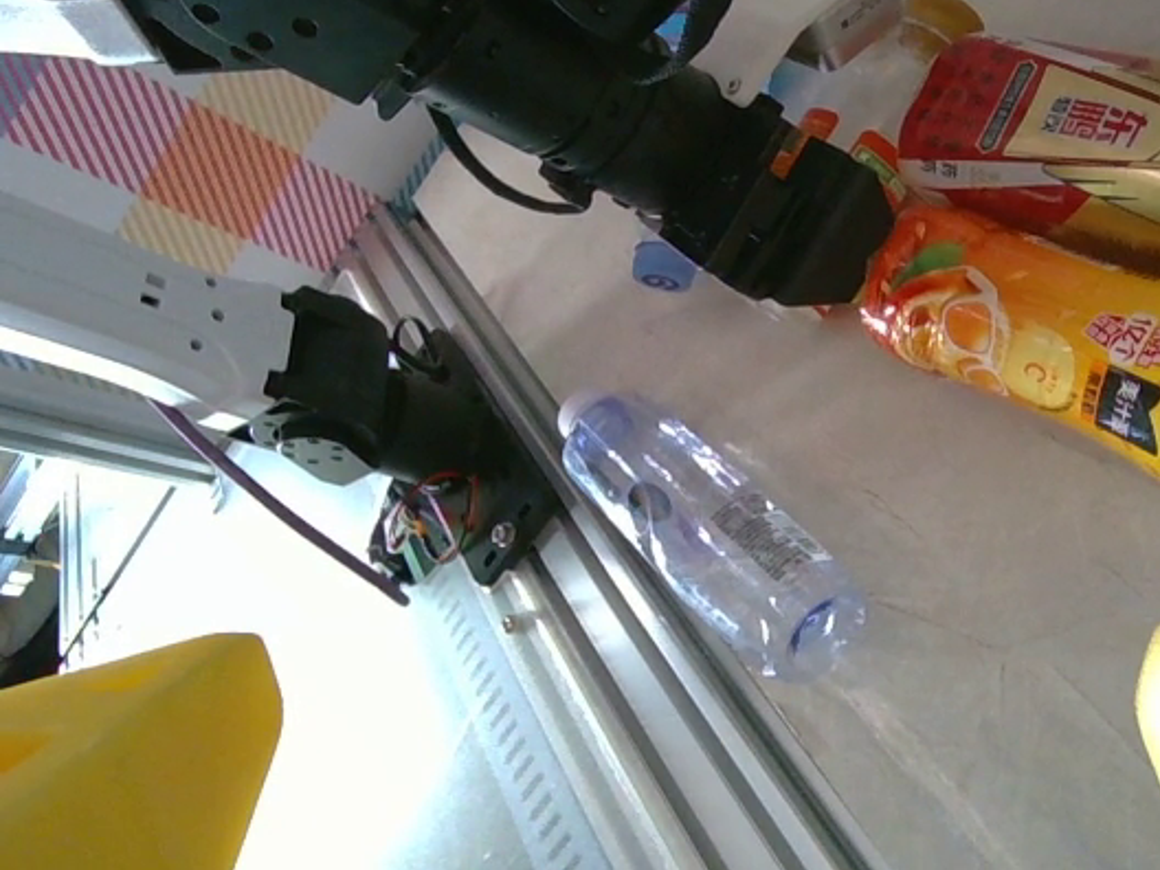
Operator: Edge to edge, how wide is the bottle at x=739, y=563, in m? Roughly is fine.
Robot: about 0.05 m
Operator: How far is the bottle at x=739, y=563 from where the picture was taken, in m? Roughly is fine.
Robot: about 0.33 m
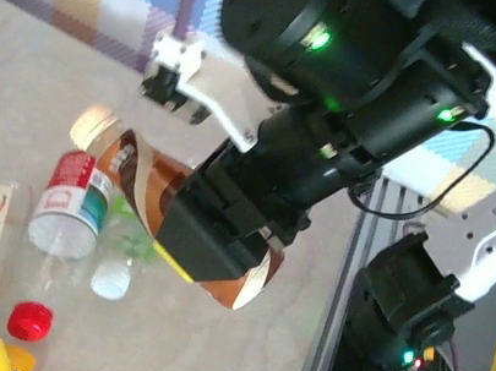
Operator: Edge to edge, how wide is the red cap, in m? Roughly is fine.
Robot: about 0.03 m
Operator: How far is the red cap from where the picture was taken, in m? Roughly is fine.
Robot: about 0.37 m
